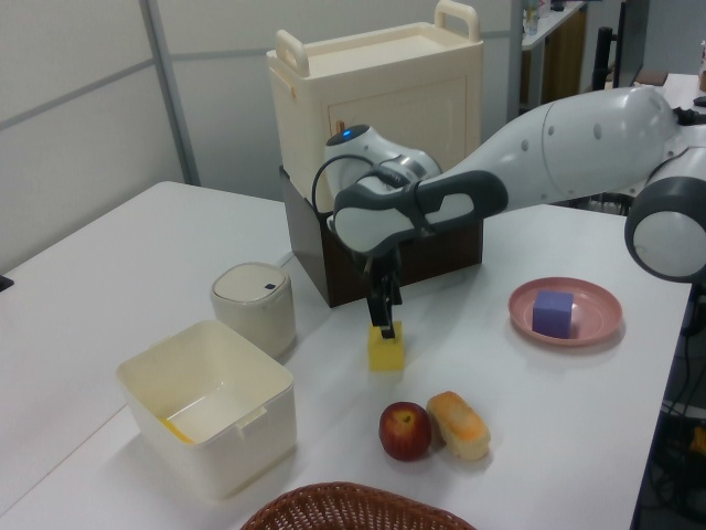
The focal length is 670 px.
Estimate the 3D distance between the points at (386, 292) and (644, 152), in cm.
49.6
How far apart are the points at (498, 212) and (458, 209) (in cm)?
4.5
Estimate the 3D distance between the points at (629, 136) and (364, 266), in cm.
48.4
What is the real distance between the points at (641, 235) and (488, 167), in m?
0.19
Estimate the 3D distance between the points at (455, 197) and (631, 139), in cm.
19.8
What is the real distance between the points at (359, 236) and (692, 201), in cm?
39.9
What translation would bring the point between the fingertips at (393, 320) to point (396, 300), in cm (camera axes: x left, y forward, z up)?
-0.8, 3.0, 3.2
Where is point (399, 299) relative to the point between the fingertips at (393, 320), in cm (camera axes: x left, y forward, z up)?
-1.3, 2.8, 3.4
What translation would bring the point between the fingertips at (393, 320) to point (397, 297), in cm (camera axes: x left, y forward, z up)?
-0.9, 2.6, 3.8
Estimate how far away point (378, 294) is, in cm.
104.0
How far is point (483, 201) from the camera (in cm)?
75.8
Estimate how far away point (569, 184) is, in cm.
72.0
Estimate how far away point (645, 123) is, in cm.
65.4
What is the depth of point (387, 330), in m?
1.09
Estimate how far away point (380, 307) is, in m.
1.04
